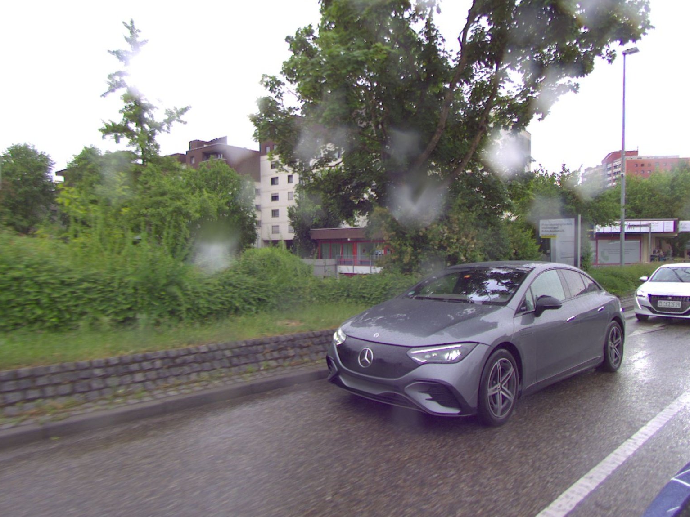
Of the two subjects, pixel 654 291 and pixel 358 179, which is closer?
pixel 654 291

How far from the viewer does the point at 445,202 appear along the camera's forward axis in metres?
11.7

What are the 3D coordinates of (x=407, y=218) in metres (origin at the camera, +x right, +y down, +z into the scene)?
(1.64, -1.04, 11.95)

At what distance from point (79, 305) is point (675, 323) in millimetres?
12381

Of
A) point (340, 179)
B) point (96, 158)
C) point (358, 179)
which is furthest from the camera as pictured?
point (96, 158)

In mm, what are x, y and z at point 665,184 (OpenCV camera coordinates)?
(39137, -8707, 56373)

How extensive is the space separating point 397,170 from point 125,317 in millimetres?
7742

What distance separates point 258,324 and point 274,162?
7.78 meters

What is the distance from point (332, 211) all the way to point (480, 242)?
5.66 m

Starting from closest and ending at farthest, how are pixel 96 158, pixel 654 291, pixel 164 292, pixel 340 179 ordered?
pixel 164 292
pixel 654 291
pixel 340 179
pixel 96 158

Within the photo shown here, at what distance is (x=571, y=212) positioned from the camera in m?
15.1

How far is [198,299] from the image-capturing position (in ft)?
23.0

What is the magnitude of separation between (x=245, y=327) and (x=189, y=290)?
118cm

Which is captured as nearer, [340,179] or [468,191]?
[468,191]

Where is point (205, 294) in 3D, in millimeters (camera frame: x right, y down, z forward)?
(-2304, 570, 7274)

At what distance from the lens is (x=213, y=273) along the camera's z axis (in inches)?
354

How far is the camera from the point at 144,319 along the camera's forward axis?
19.0 feet

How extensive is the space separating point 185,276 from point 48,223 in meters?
2.78

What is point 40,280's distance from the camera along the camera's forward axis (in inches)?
230

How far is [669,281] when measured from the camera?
453 inches

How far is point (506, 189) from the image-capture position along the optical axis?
40.1 feet

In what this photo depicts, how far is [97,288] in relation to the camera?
6.22 metres
